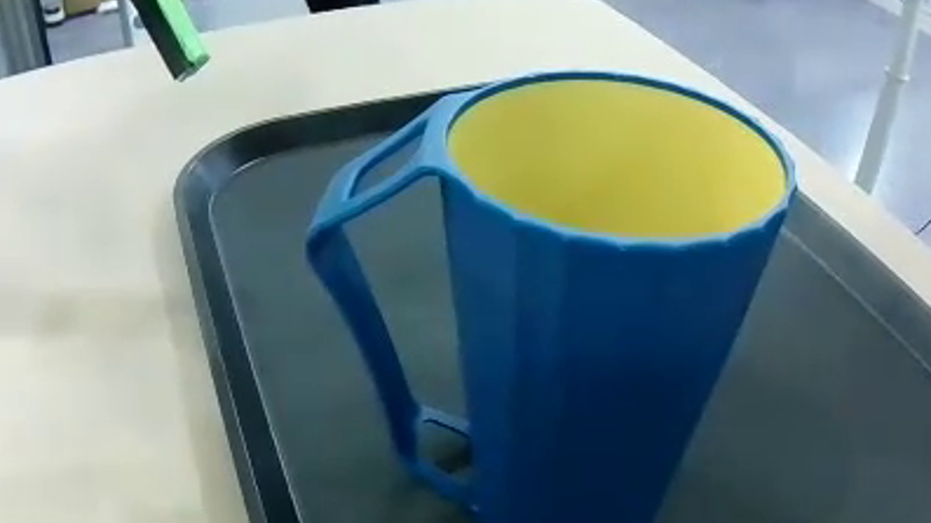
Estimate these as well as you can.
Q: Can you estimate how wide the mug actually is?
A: About 10.0 cm.
